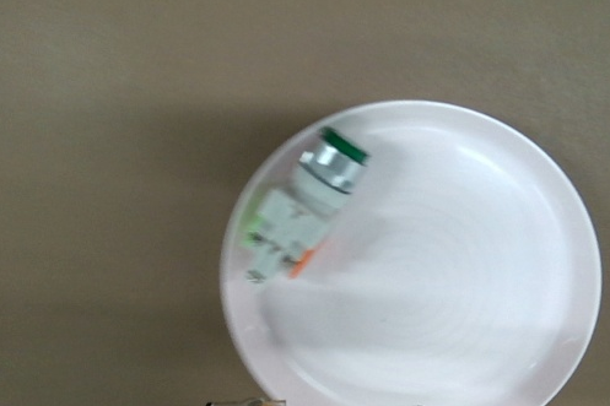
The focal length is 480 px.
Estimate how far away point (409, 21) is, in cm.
21.7
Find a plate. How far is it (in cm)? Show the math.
Pixel: (446, 297)
Endpoints: (228, 234), (598, 303)
Apparent span = √((598 − 228)² + (303 − 234)²) = 376 px
Physical span ≈ 18.4 cm
Depth = focal length × physical span / apparent span = 480 × 18.4 / 376 = 23.5 cm
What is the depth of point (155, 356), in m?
0.286
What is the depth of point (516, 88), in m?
0.219
